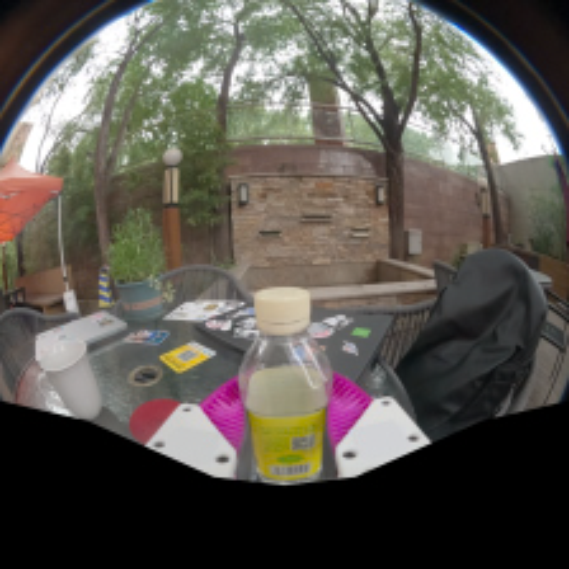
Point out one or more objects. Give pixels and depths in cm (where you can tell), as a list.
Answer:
- glass patio table (153, 382)
- brick wall (311, 217): 326.0 cm
- clear plastic bottle (283, 394)
- chair (478, 336)
- potted plant (135, 260): 48.9 cm
- clear glass vessel (41, 392)

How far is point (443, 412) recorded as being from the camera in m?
0.26

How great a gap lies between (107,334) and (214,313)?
30.4 centimetres

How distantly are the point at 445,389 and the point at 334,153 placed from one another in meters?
3.63

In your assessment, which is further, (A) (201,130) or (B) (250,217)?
(B) (250,217)

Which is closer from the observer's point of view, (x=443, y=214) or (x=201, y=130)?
(x=201, y=130)

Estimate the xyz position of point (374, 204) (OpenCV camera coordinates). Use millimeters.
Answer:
(1471, -1306, 3313)

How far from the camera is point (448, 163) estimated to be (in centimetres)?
315.6

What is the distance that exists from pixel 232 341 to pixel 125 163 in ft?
11.16

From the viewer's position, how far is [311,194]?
3176 millimetres

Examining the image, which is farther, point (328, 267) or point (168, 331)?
point (328, 267)

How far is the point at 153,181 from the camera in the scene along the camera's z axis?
2.35m

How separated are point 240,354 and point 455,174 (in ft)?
17.53

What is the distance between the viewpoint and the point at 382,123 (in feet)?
9.01

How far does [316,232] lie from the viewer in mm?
3324

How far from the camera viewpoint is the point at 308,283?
3.48m

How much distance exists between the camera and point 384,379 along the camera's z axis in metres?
0.28

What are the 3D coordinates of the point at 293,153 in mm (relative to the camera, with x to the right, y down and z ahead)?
(115, -1996, 3006)
